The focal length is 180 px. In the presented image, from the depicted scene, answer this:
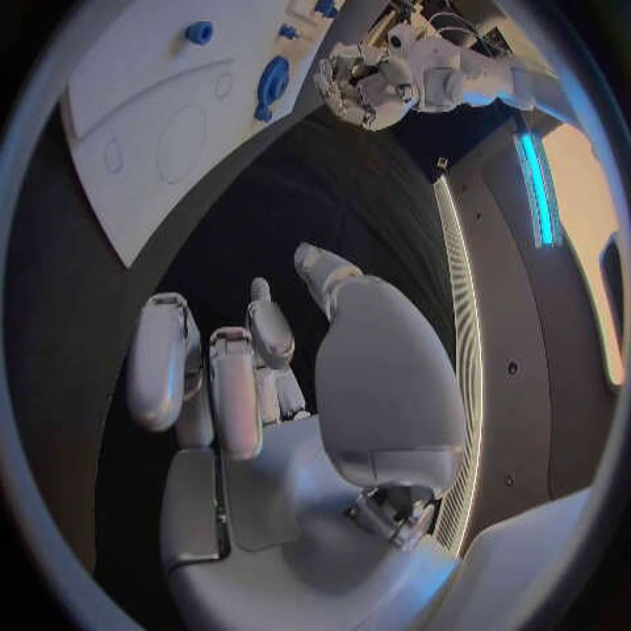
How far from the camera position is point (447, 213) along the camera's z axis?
1.862 meters

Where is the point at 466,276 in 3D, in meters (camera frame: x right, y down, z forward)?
(1.727, -0.343, 1.521)

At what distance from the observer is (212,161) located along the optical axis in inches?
6.70

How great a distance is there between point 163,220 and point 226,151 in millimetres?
118

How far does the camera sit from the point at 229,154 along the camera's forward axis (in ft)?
0.651

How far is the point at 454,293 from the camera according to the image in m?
1.626

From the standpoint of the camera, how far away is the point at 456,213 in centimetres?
171.6

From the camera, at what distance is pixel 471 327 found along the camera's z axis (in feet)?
4.505

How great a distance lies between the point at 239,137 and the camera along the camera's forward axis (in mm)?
195

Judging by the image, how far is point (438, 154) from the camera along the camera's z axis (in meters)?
1.716

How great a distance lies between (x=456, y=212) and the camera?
67.49 inches

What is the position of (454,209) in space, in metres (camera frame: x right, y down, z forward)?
(1.909, -1.131, 1.757)

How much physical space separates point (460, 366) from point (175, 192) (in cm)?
212.4

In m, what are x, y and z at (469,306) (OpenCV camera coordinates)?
(1.669, -0.067, 1.426)
